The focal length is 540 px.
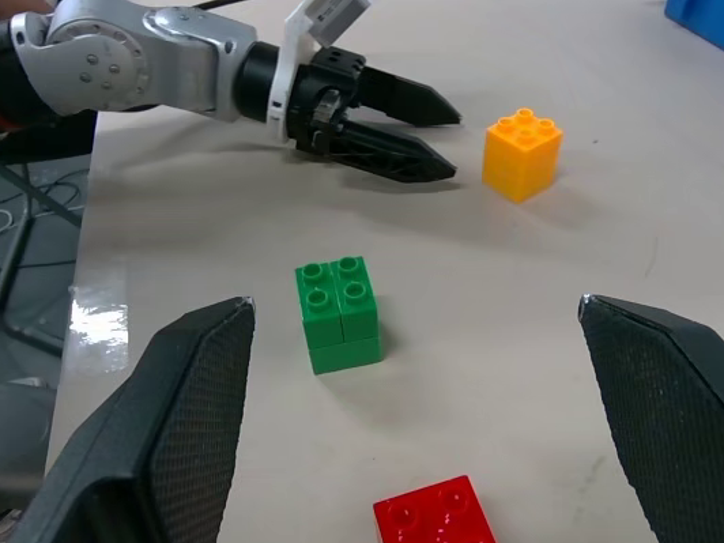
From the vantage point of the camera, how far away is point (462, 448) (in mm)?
209

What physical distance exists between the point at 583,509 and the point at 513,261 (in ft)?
0.412

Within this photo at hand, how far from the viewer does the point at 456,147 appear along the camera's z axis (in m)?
0.352

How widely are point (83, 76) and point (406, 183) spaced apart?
0.195 m

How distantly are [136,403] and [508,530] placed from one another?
15.9 centimetres

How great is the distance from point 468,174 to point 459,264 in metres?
0.079

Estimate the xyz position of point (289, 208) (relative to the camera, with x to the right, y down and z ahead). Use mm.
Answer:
(-42, -37, 319)

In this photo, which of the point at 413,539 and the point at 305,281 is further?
the point at 305,281

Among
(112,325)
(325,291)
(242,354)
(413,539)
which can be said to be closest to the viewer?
(242,354)

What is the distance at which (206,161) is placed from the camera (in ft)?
1.187

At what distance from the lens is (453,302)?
0.261 metres

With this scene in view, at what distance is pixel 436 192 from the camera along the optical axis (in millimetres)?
321

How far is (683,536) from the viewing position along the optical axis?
0.071 metres

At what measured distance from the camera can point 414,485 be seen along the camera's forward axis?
200 mm

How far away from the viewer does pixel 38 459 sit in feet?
1.149

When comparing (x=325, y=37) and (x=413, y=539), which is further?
(x=325, y=37)

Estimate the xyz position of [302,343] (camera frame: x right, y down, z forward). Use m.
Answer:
(-0.027, 0.033, 0.251)

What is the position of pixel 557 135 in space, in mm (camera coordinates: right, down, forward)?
(106, -74, 289)

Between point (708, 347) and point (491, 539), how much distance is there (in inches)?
3.77

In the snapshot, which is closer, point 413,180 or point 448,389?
point 448,389

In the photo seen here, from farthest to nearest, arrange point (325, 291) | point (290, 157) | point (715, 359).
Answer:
point (290, 157), point (325, 291), point (715, 359)

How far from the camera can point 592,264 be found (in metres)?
0.271

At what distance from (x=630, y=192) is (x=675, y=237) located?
0.134 ft
